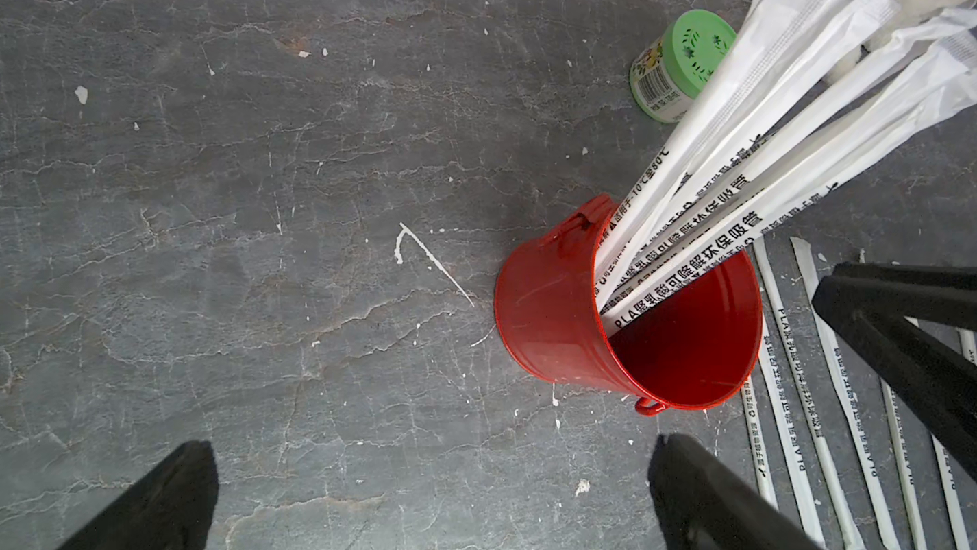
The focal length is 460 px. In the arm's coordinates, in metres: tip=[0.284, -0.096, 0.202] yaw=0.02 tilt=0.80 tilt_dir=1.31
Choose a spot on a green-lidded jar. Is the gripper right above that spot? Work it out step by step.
Green-lidded jar: at (672, 68)
Spot straight below the gripper: (349, 399)
Gap right in the picture ≈ 0.216 m
Gap up in the picture ≈ 0.208 m
Picture right, in the arm's axes = (cos(yaw), sin(yaw)) = (cos(0.02), sin(0.02)) = (1.000, 0.020)
Picture up, in the arm's axes = (-sin(yaw), cos(yaw)) = (-0.020, 1.000)
Move = gap right · picture right + gap up · picture up = 0.216 · (1.000, 0.020) + 0.208 · (-0.020, 1.000) = (0.212, 0.212) m
Goal = tip + move = (0.284, -0.096) + (0.212, 0.212) = (0.496, 0.116) m
Length of the move = √(0.212² + 0.212²) = 0.300 m
Lined up (within 0.02 m)? 0.300 ≥ 0.02, so no
